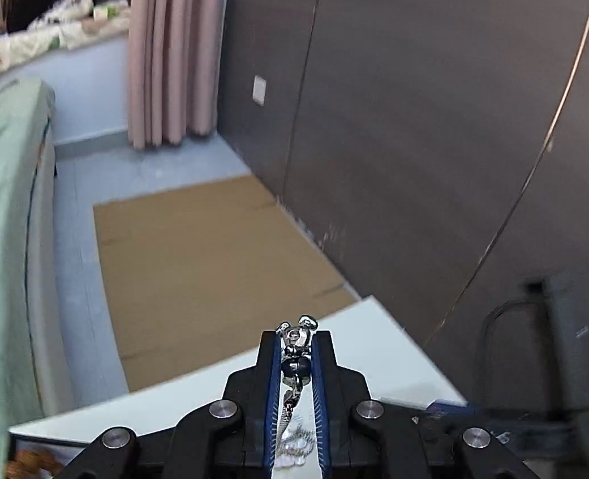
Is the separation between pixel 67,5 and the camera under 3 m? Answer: Yes
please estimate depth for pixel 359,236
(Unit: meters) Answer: 0.970
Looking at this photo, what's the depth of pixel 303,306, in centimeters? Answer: 96.9
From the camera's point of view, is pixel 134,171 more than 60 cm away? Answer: Yes
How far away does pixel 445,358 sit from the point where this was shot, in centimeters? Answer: 77.1
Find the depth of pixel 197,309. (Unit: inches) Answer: 35.6
